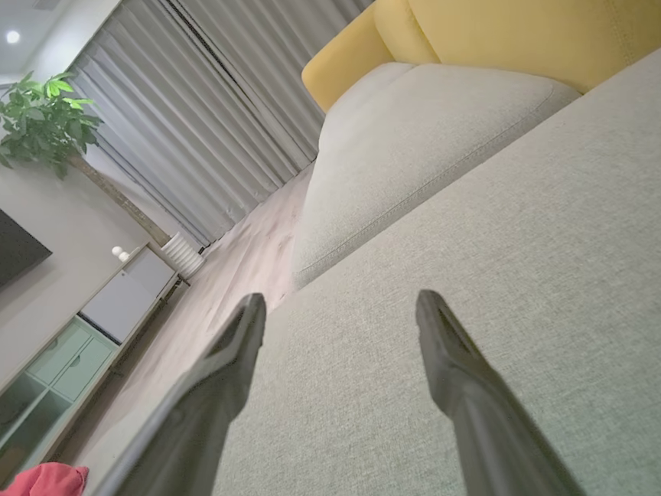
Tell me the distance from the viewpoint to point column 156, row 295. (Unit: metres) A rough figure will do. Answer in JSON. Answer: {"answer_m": 2.80}
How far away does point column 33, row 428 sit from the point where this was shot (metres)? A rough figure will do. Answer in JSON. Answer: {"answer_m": 1.87}
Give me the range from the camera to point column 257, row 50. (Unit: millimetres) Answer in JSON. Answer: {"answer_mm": 3385}
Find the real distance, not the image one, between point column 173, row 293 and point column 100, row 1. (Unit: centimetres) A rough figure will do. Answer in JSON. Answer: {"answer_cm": 252}
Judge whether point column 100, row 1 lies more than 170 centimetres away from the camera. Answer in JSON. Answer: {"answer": true}
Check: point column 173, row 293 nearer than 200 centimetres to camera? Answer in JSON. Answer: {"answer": false}
